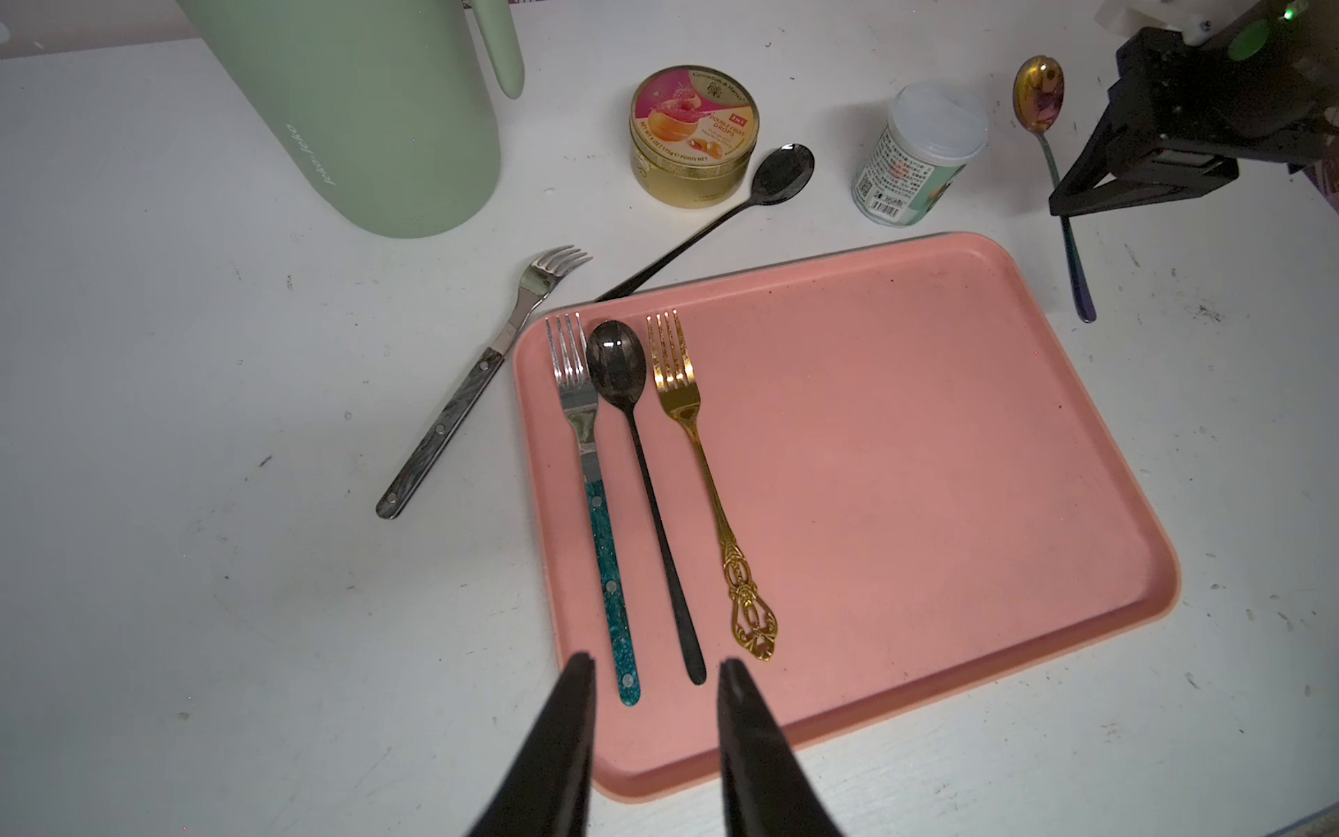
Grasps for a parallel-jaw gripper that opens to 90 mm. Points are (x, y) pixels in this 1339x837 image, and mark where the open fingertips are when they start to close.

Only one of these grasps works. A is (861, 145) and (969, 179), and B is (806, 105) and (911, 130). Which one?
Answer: A

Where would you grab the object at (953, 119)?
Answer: [[863, 124], [971, 187]]

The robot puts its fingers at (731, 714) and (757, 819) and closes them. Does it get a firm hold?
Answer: No

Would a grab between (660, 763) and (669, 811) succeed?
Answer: Yes

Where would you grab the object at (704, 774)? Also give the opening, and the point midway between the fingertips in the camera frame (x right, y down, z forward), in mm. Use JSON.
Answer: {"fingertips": [[656, 759], [662, 821]], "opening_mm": 25, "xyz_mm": [-1, 185, 244]}

